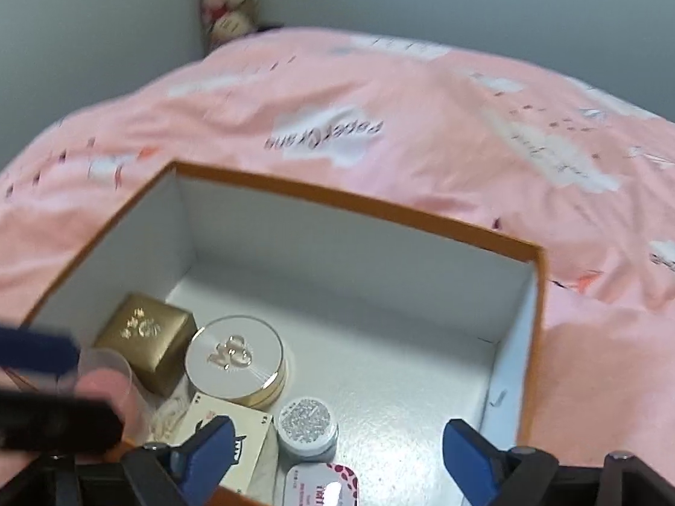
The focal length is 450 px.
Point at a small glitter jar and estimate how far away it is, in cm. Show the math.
Location: (307, 426)
Edges: (302, 397), (310, 461)
Size in the image = √((310 − 302)² + (461 − 397)²) = 64 px
True size ≈ 4.4 cm
Depth = focal length × true size / size in the image = 450 × 4.4 / 64 = 30.9 cm
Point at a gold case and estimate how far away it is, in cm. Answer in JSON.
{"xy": [147, 338], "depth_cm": 31.5}
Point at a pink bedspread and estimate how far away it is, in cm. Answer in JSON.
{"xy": [619, 365], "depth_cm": 27.3}
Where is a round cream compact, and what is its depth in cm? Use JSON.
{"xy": [234, 362], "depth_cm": 32.5}
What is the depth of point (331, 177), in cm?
55.6
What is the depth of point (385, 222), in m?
0.316
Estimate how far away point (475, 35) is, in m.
1.617
